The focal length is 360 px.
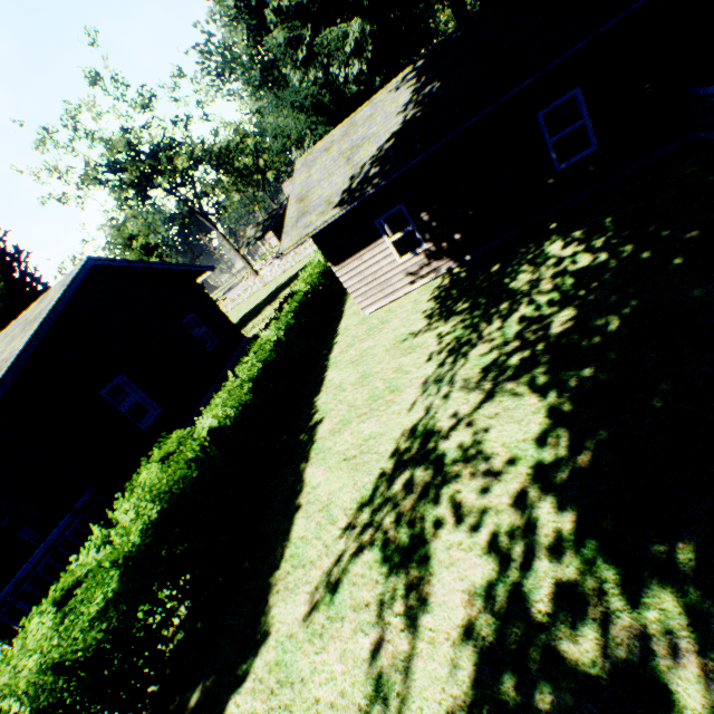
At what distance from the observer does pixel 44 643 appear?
14.3 ft

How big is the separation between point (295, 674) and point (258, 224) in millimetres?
54455

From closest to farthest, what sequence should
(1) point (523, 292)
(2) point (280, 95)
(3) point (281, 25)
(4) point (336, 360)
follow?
(1) point (523, 292) → (4) point (336, 360) → (3) point (281, 25) → (2) point (280, 95)

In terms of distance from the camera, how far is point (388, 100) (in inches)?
492

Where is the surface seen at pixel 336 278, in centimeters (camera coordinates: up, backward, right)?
(445, -2019, -117)

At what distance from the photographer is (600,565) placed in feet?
11.4

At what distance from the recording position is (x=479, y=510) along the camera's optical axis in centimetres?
466

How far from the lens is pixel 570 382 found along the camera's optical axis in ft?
17.8

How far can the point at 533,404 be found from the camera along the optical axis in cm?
549

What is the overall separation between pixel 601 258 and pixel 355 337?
7121 millimetres

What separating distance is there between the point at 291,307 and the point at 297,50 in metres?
15.5

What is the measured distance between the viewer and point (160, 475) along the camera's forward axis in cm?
626

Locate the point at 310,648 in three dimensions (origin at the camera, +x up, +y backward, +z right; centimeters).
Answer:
(-371, -454, -59)

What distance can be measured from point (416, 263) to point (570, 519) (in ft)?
30.4

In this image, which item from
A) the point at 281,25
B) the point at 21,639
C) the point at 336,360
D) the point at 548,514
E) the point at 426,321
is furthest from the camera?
the point at 281,25

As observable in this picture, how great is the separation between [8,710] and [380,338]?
935 cm

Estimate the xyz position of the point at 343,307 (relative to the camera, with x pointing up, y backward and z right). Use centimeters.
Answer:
(221, -1591, -62)

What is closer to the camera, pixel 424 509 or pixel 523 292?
pixel 424 509

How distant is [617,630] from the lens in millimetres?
3070

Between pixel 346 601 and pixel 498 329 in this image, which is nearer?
pixel 346 601

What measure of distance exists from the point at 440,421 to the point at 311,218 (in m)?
7.63

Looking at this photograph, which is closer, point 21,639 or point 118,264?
point 21,639

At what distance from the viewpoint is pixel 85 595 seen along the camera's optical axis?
15.7 feet
